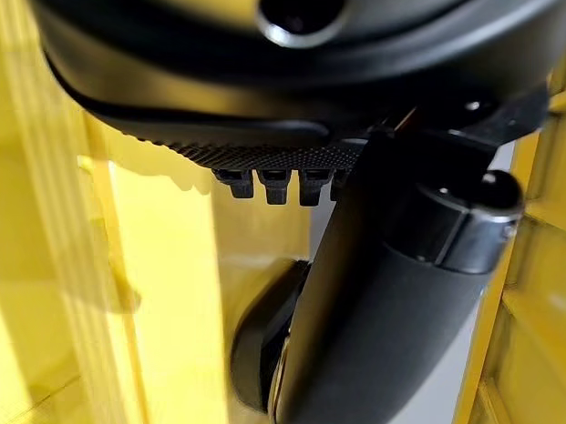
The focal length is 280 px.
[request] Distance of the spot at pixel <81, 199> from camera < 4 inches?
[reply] No.
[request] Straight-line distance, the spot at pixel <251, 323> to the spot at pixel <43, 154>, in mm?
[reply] 267 millimetres.
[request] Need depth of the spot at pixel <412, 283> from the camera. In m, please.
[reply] 0.061 metres.
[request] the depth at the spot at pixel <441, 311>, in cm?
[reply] 6.2 centimetres.
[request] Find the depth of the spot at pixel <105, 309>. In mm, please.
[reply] 199 millimetres.
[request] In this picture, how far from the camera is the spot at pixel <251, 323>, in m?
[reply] 0.344 metres.
